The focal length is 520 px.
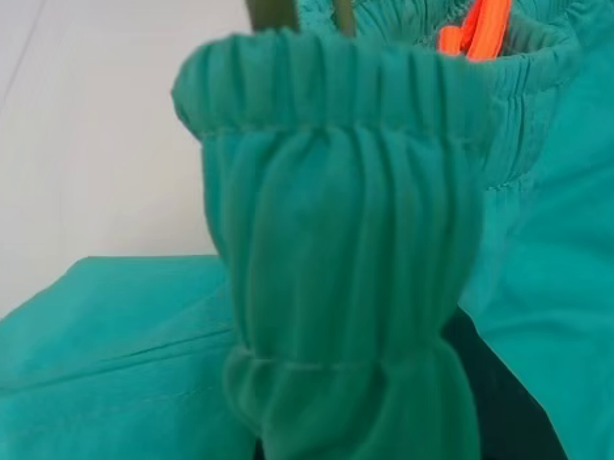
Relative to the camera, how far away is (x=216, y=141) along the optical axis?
62 millimetres

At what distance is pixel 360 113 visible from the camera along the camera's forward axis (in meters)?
0.059

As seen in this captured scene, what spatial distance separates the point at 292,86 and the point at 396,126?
1.2 centimetres

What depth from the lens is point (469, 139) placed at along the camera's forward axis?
0.062 meters

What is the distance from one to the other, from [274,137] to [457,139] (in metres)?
0.021

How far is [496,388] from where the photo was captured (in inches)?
2.54

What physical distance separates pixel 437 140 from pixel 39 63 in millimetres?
322

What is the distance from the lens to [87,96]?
0.959ft

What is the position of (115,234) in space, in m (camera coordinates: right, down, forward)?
(-0.085, 0.002, 0.237)

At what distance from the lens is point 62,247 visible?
240 mm

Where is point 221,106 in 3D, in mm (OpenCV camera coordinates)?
(-9, -14, 60)

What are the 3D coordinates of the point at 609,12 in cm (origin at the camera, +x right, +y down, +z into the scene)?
(9.6, -6.9, 16.1)

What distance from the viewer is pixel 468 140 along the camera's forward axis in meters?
0.061

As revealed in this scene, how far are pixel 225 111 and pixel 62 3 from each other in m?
0.350

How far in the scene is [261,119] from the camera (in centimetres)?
5.9

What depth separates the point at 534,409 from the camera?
2.49 inches
